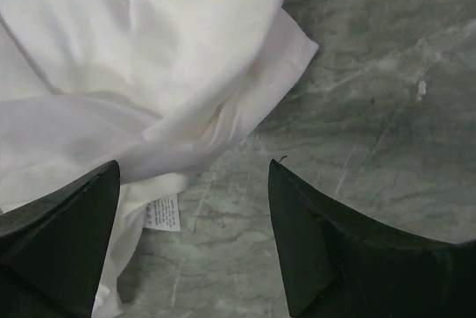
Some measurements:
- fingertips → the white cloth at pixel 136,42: 2.7 inches
